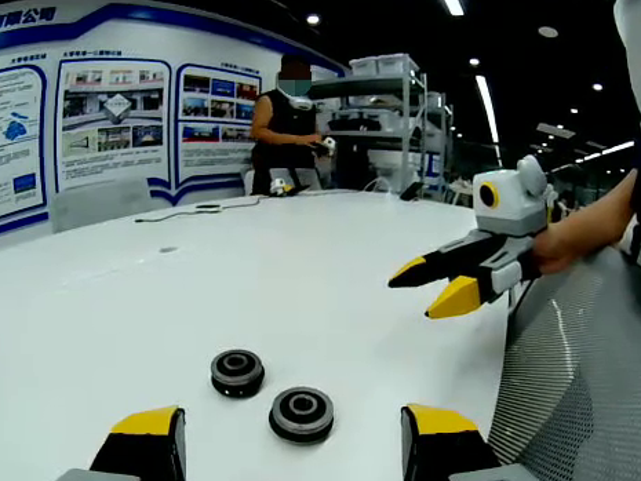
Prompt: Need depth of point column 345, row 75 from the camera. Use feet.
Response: Approx. 12.5 feet

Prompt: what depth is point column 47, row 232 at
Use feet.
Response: Approx. 4.5 feet

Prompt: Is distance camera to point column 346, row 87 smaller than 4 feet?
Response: No

